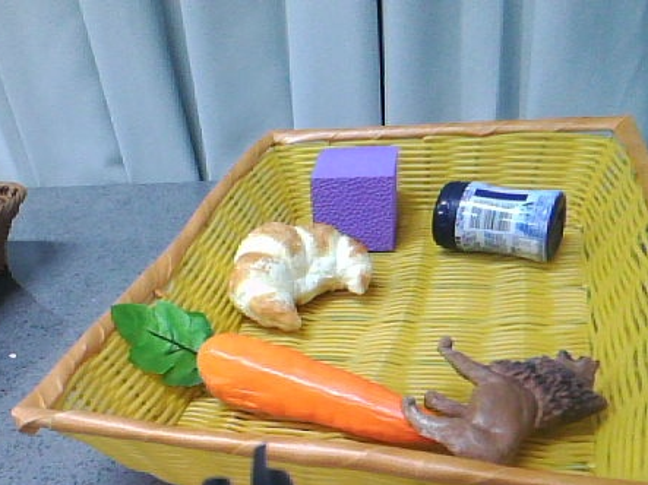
Would 'it's to the left of the brown toy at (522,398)' be a correct hint for locating the carrot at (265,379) in this photo?
Yes

From the camera's view, the space between the brown toy and the carrot lies on which side of the carrot, left or right?
Right

Sorting by position in the frame with the highest in the image listed first, which of the croissant or the carrot comes first?
The croissant

